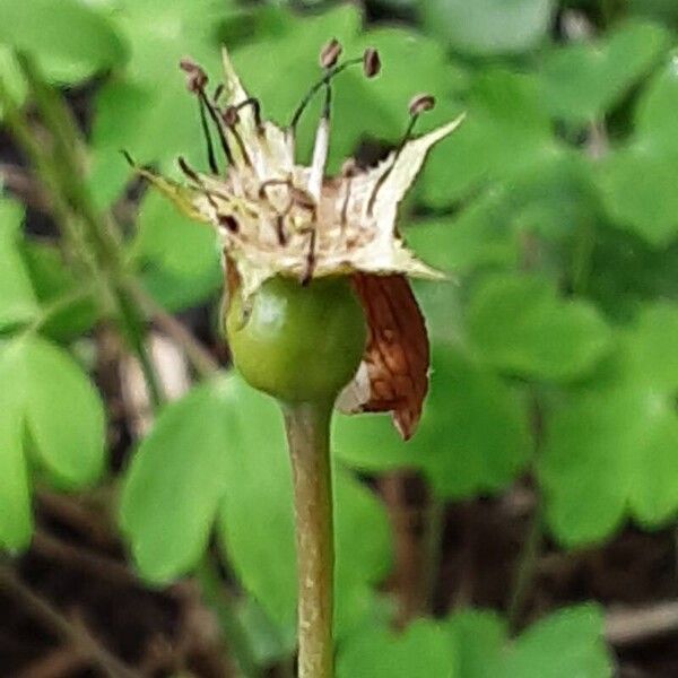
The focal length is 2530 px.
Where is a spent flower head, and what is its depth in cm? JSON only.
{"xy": [318, 223], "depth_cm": 12.2}
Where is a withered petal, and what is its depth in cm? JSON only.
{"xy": [390, 353], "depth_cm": 12.5}
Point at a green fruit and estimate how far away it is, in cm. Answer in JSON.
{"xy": [298, 338], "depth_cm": 11.8}
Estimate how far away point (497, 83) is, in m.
0.187
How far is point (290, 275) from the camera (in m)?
0.117
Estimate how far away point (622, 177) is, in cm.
18.4
